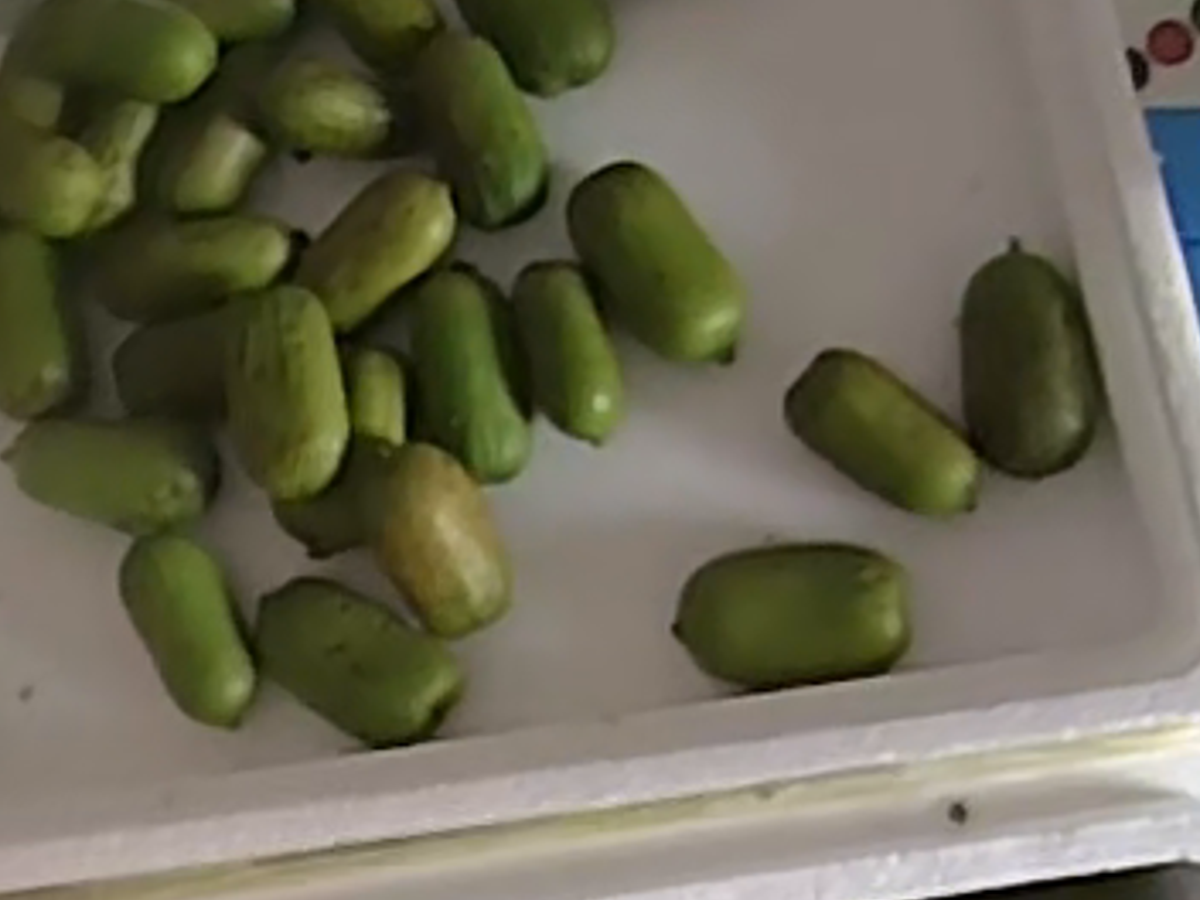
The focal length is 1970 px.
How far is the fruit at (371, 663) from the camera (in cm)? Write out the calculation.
Opposite edges: (262, 596), (441, 725)
Actual span ≈ 4.9 cm
Span in pixels = sqrt((441 - 262)^2 + (725 - 596)^2) = 221 px
Depth = focal length * actual span / span in pixels = 1970 * 4.9 / 221 = 43.7 cm
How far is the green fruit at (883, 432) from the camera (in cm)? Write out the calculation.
Opposite edges: (802, 369), (973, 507)
Actual span ≈ 4.8 cm
Span in pixels = sqrt((973 - 802)^2 + (507 - 369)^2) = 220 px
Depth = focal length * actual span / span in pixels = 1970 * 4.8 / 220 = 43.0 cm
